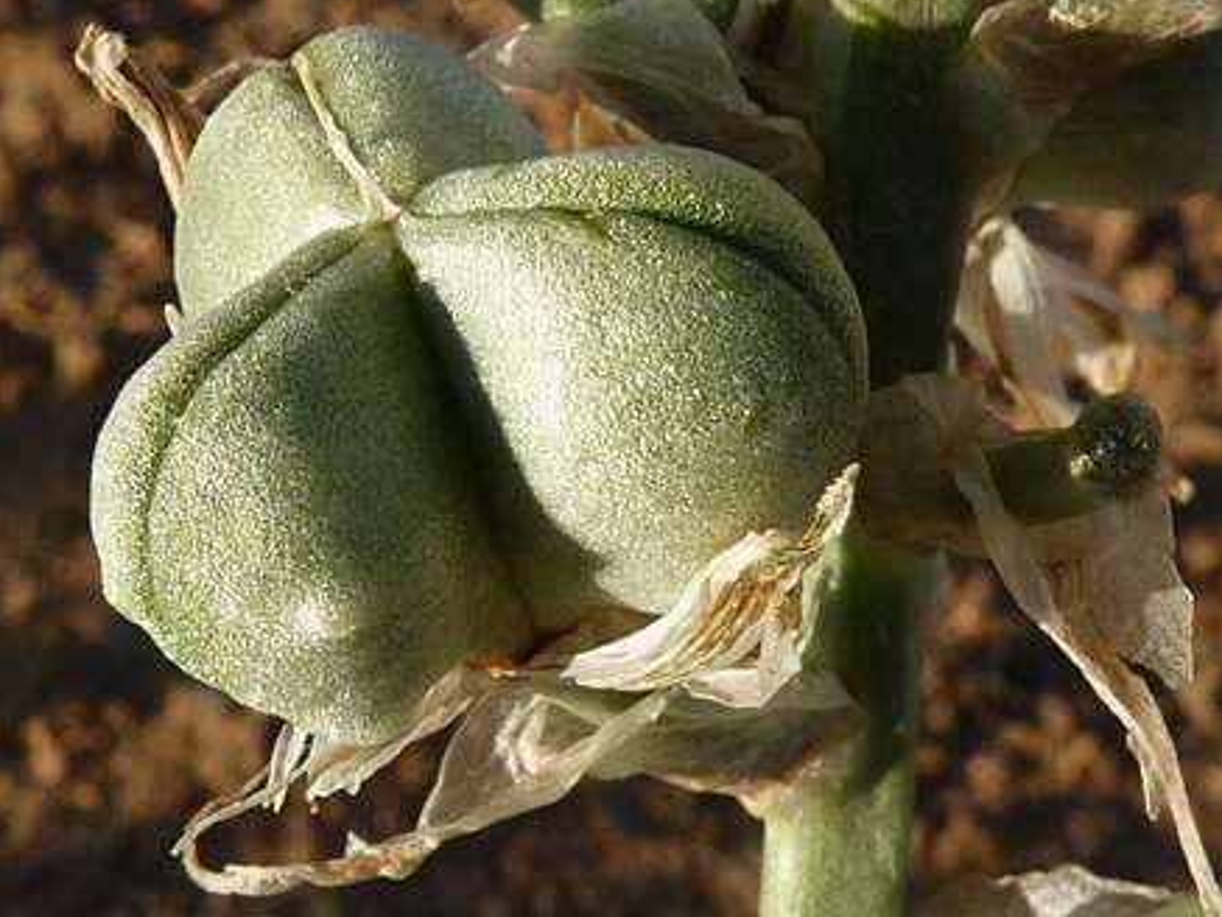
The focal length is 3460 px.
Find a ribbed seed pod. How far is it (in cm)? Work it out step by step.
Position in the image: (462, 409)
Opposite edges: (99, 538), (843, 280)
Size in pixels = sqrt((843 - 99)^2 + (538 - 280)^2) = 787 px
Actual size: about 1.6 cm
Depth = focal length * actual size / size in pixels = 3460 * 1.6 / 787 = 7.0 cm
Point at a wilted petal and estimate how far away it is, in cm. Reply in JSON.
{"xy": [658, 79], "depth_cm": 7.9}
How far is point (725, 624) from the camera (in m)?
0.071
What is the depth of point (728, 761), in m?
0.081
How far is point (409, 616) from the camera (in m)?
0.069
